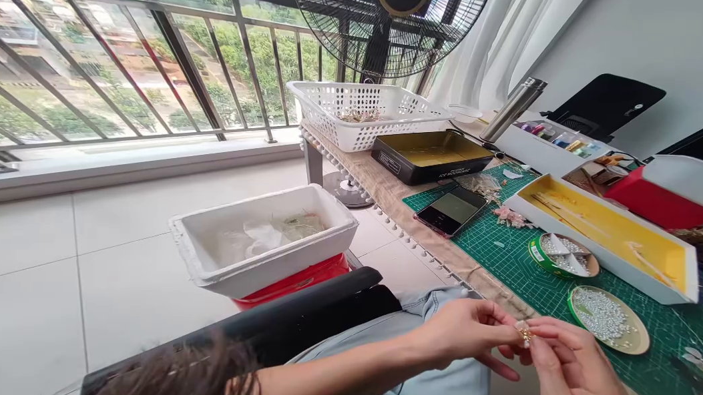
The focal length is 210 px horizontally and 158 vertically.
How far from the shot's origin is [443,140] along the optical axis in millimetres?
559

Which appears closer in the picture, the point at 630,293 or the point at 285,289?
the point at 630,293

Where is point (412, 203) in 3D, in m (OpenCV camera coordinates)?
(0.116, 0.014, 0.379)

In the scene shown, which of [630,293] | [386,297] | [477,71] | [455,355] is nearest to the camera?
[455,355]

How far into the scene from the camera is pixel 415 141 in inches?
23.52

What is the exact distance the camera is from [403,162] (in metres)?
0.399

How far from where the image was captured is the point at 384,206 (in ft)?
1.358

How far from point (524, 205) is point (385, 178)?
283 mm

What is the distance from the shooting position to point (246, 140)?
1.544m

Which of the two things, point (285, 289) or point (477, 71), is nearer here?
point (285, 289)

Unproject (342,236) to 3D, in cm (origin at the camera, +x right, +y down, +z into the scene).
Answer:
(-1.9, 12.4, 50.4)

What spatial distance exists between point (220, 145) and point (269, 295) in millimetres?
1388

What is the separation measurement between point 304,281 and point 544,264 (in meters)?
0.518

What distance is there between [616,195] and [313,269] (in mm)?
847

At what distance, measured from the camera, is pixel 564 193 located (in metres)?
0.457

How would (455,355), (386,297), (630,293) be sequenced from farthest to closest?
(386,297)
(630,293)
(455,355)

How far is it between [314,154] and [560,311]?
0.722m

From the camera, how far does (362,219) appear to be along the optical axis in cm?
104.3

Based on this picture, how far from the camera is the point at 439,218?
13.35 inches

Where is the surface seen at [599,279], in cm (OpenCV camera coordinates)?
(41.6, 18.1, 27.8)

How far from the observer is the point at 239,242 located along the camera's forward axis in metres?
0.453

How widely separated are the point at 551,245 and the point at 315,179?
0.652 meters

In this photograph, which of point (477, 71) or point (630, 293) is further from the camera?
point (477, 71)
